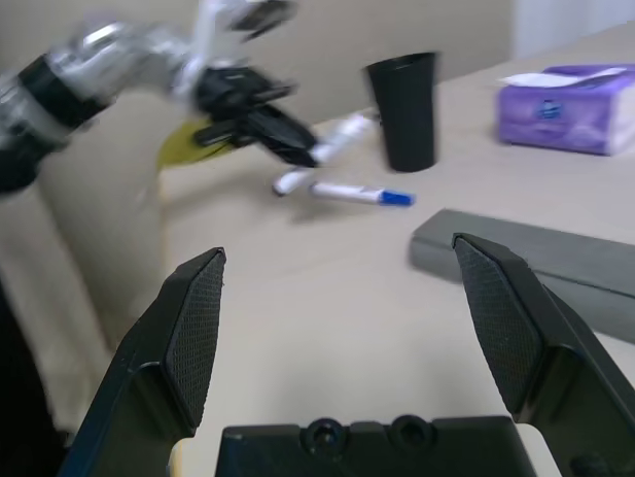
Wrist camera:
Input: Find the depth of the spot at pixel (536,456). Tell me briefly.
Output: 17.8 cm.
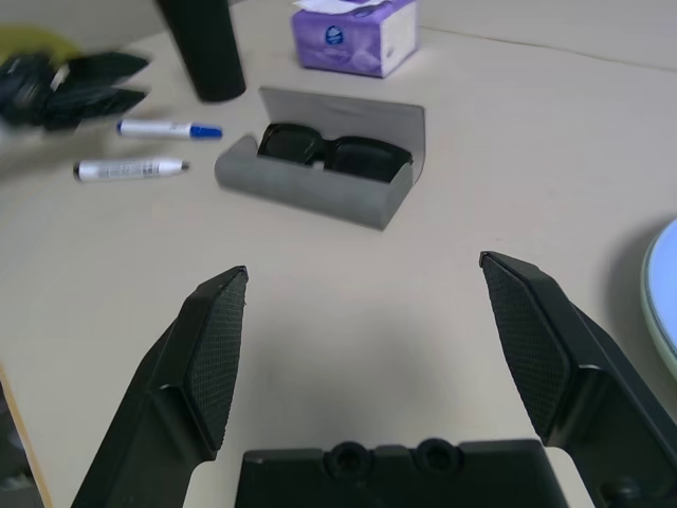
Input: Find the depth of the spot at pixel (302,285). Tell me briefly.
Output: 27.9 cm.
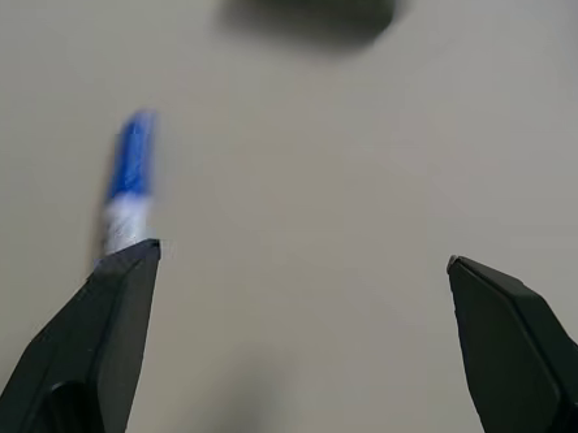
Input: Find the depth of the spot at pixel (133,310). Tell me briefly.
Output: 10.0 cm.
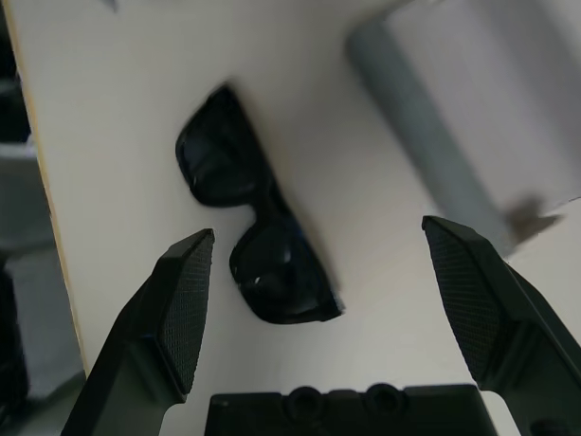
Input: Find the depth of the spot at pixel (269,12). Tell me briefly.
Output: 22.1 cm.
